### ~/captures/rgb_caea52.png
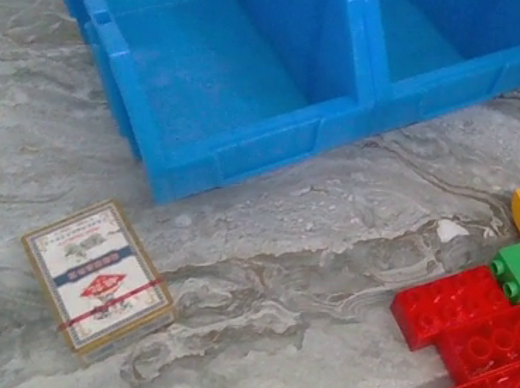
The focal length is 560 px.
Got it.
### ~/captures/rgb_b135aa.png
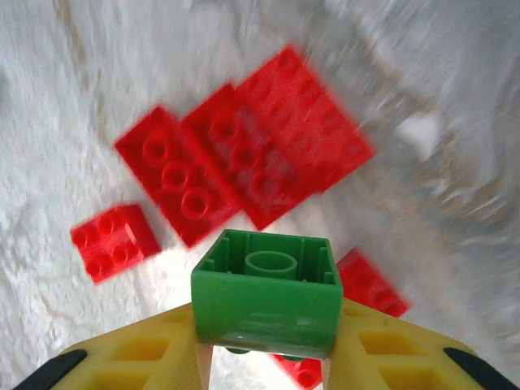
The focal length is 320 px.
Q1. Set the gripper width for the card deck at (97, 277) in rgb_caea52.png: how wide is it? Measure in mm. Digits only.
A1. 56

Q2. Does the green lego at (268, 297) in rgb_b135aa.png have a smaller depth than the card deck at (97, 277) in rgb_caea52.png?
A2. Yes.

